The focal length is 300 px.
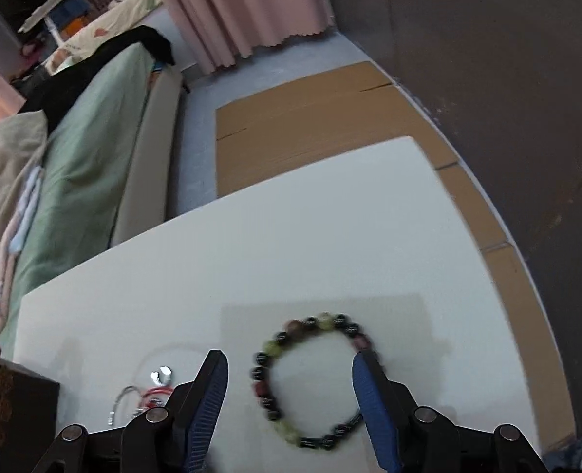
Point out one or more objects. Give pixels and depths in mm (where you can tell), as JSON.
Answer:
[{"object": "bench", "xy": [284, 248], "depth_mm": 175}, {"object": "multicoloured bead bracelet", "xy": [308, 380]}]

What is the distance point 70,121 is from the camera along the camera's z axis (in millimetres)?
580

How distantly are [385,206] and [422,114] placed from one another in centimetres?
84.5

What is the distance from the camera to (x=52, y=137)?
562 millimetres

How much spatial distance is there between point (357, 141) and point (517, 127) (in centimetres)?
48.0

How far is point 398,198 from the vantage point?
0.17 metres

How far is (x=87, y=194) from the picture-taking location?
18.75 inches

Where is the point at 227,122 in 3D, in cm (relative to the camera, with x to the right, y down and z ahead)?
(-24.2, -44.9, 109.8)

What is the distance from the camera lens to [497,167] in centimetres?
54.8

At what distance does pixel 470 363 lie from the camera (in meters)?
0.11

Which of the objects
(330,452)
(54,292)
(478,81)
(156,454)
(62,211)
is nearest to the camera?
(156,454)

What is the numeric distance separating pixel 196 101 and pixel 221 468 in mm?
1483

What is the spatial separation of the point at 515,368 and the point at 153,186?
2.702 feet

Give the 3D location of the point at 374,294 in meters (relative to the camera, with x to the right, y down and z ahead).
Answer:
(0.042, 0.028, 0.144)

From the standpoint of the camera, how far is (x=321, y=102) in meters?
1.00

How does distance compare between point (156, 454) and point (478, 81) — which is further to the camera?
point (478, 81)

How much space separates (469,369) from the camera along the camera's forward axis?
11.0 cm

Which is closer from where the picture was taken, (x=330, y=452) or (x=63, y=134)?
(x=330, y=452)
